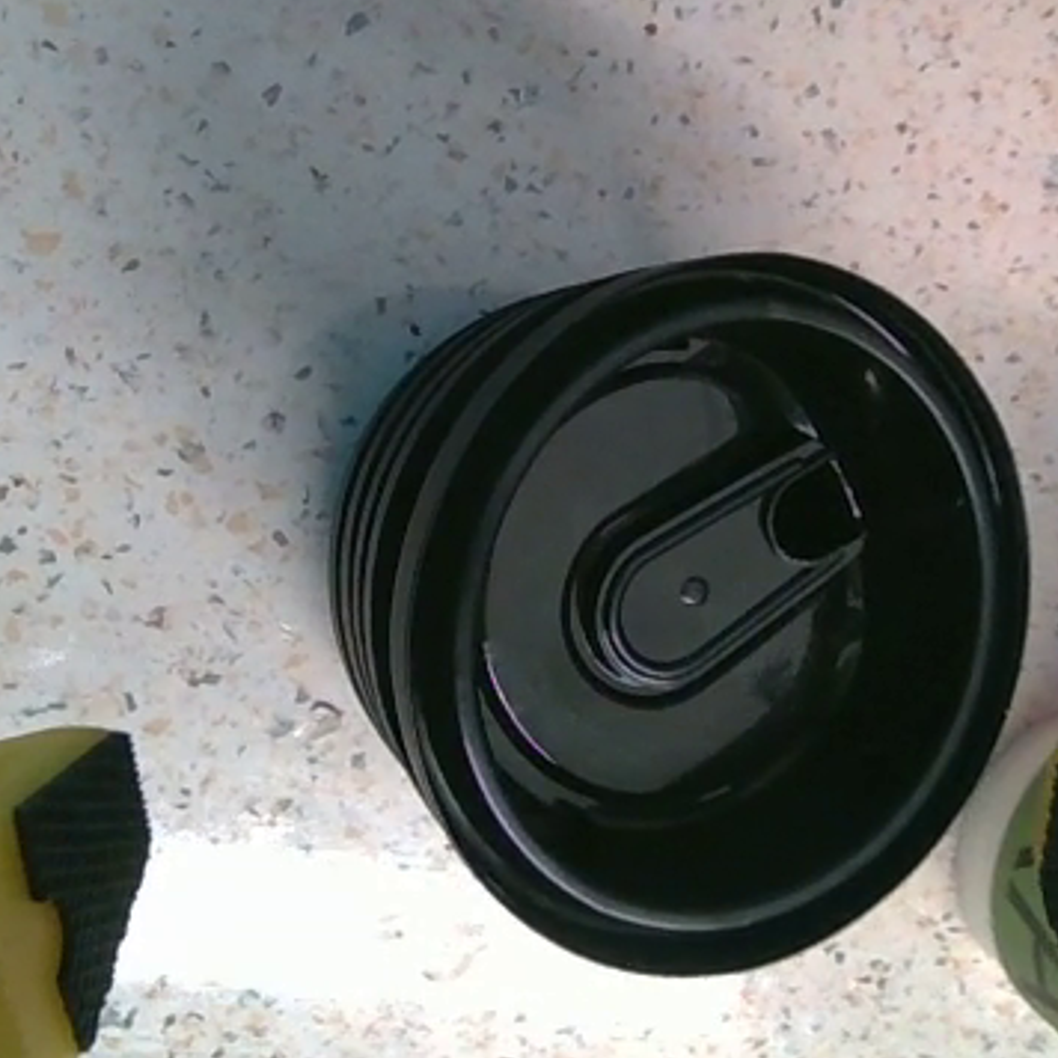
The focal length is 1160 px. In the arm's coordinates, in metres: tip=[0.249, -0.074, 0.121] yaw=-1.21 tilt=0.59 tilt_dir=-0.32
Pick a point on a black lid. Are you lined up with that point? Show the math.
Black lid: pixel (679, 601)
Going straight down, the gripper lands at: (422, 639)
Error right in the picture ≈ 0.036 m
Error up in the picture ≈ 0.000 m
Picture right, in the arm's axes = (cos(yaw), sin(yaw)) = (cos(-1.21), sin(-1.21)) = (0.353, -0.936)
Picture up, in the arm's axes = (-sin(yaw), cos(yaw)) = (0.936, 0.353)
Move = error right × picture right + error up × picture up = 0.036 × (0.353, -0.936) + 0.000 × (0.936, 0.353) = (0.013, -0.034) m
New position = tip + move = (0.249, -0.074) + (0.013, -0.034) = (0.262, -0.108) m
Length of the move = √(0.013² + (-0.034)²) = 0.036 m
Lined up (within 0.02 m)? 0.036 ≥ 0.02, so no
